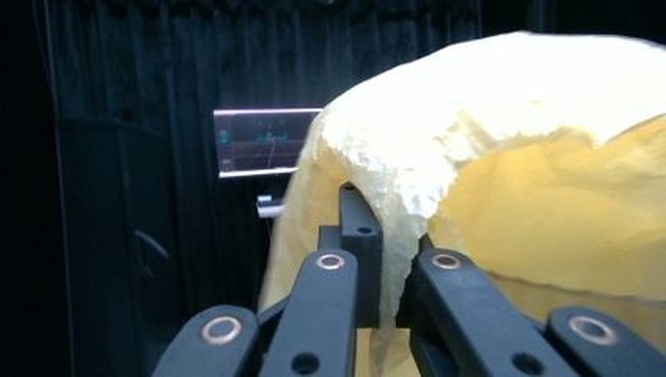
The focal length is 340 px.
Please tell me the depth of the spot at (x=247, y=236) as seen from the camera. Give it in m.
around 2.01 m
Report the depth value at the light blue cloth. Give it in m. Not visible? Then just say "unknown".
unknown
Please report the distance between the lens and the lit monitor. Give it in m. Not visible? Then just say "unknown".
around 1.81 m
